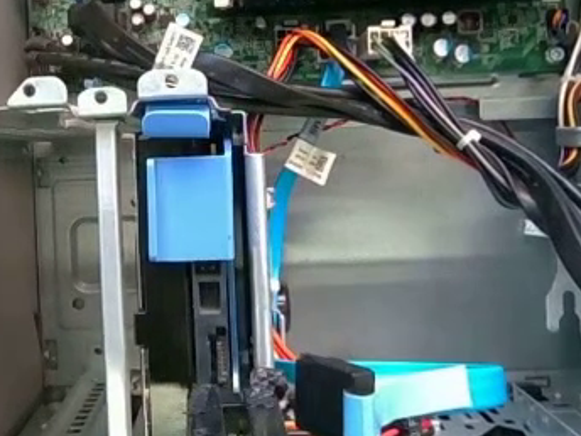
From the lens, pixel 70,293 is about 12.4in away.
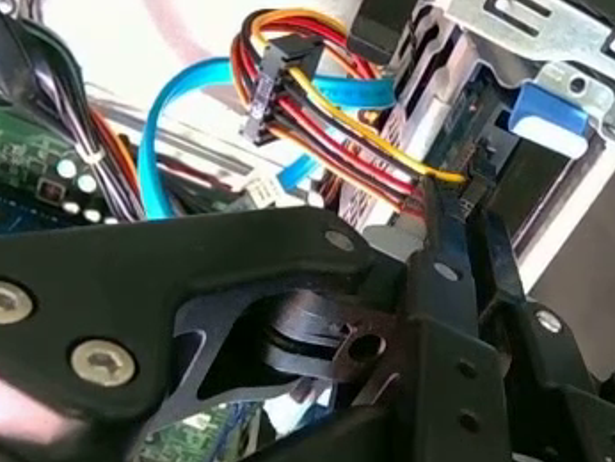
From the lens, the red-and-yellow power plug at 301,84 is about 6.0in away.
